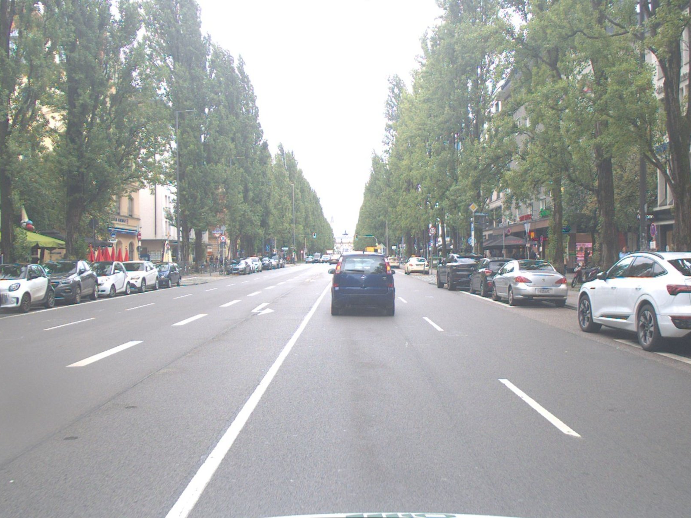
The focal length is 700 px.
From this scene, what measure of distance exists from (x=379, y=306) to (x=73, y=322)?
792 cm

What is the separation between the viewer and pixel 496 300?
80.3ft

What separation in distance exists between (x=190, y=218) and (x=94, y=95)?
28.2 meters

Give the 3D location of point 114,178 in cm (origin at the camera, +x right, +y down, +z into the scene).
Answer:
(-1298, -435, 3959)

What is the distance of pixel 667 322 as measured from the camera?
1099cm

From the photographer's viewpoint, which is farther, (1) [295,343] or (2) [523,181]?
(2) [523,181]

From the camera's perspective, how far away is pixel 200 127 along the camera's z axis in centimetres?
6591

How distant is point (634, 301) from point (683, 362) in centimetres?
217

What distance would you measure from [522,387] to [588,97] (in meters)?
16.1

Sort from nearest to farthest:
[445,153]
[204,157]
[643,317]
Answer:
[643,317], [445,153], [204,157]

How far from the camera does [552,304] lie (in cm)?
2319

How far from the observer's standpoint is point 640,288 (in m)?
12.0

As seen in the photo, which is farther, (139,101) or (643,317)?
(139,101)

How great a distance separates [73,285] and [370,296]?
13876mm

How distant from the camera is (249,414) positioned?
22.3 feet

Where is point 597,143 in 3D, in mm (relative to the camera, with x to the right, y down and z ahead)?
(9769, -4254, 26739)

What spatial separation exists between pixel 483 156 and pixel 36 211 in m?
33.1

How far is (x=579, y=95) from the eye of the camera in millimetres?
21297

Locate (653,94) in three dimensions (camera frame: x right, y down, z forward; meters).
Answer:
(8.72, -4.45, 19.51)

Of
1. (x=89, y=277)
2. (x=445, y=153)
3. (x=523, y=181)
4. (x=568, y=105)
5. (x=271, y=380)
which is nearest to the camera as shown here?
(x=271, y=380)

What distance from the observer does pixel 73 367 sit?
10.1 metres

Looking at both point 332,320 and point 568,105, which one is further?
point 568,105

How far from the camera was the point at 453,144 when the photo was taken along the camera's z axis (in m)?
68.6
